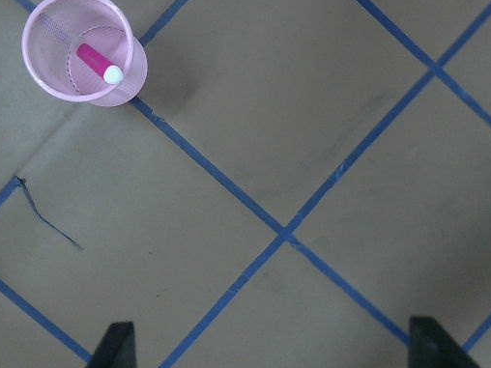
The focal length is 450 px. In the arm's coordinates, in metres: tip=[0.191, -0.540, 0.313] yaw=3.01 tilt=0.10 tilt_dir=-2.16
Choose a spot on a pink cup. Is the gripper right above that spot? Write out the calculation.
Pink cup: pixel (72, 18)
Going straight down, the gripper lands at: (234, 222)
Error right in the image ≈ -0.146 m
Error up in the image ≈ 0.194 m
Image right, in the arm's axes = (cos(yaw), sin(yaw)) = (cos(3.01), sin(3.01)) = (-0.991, 0.131)
Image up, in the arm's axes = (-sin(yaw), cos(yaw)) = (-0.131, -0.991)
Move = error right · image right + error up · image up = -0.146 · (-0.991, 0.131) + 0.194 · (-0.131, -0.991) = (0.119, -0.211) m
Goal = tip + move = (0.191, -0.540) + (0.119, -0.211) = (0.310, -0.751) m
Distance to move = √(0.119² + (-0.211)²) = 0.242 m
Lined up (within 0.02 m)? 0.242 ≥ 0.02, so no
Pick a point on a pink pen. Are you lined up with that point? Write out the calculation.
Pink pen: pixel (112, 75)
Going straight down, the gripper lands at: (234, 222)
Error right in the image ≈ -0.099 m
Error up in the image ≈ 0.132 m
Image right, in the arm's axes = (cos(yaw), sin(yaw)) = (cos(3.01), sin(3.01)) = (-0.991, 0.131)
Image up, in the arm's axes = (-sin(yaw), cos(yaw)) = (-0.131, -0.991)
Move = error right · image right + error up · image up = -0.099 · (-0.991, 0.131) + 0.132 · (-0.131, -0.991) = (0.081, -0.144) m
Goal = tip + move = (0.191, -0.540) + (0.081, -0.144) = (0.272, -0.684) m
Distance to move = √(0.081² + (-0.144)²) = 0.165 m
Lined up (within 0.02 m)? 0.165 ≥ 0.02, so no
